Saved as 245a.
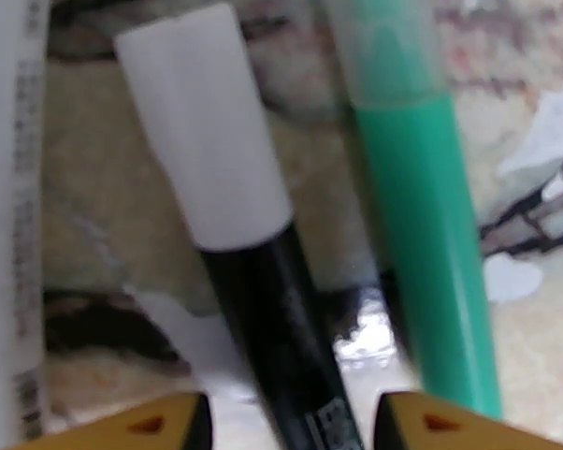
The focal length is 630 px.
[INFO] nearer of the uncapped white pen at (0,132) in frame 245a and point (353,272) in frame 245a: The uncapped white pen at (0,132) in frame 245a.
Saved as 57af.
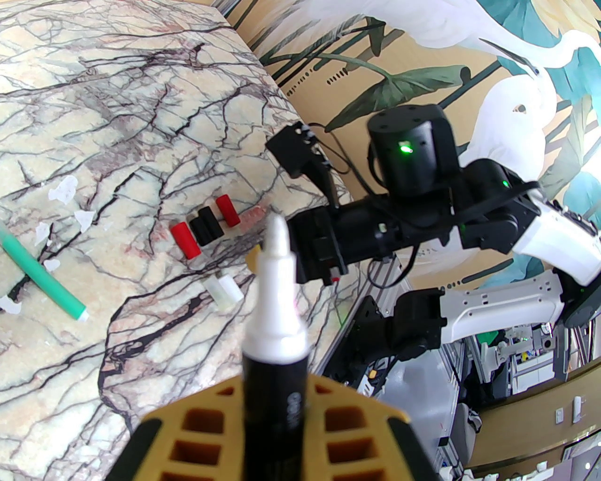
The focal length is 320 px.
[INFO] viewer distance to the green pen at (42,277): 19.2 centimeters.
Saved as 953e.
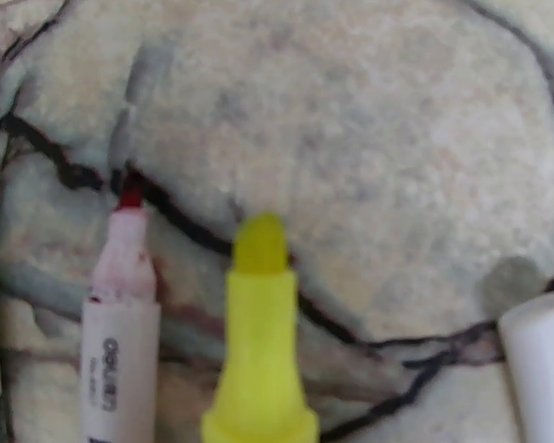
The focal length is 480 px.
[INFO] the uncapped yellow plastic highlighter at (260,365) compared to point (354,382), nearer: The uncapped yellow plastic highlighter at (260,365).
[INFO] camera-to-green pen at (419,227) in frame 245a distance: 9.2 centimeters.
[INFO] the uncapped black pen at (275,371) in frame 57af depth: 5.1 centimeters.
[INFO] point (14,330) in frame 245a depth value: 8.2 centimeters.
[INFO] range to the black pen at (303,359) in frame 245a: 9.2 centimeters.
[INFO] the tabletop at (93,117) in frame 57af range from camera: 28.9 centimeters.
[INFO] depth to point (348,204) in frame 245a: 10.1 centimeters.
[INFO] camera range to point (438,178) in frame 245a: 8.9 centimeters.
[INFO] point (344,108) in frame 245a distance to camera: 9.5 centimeters.
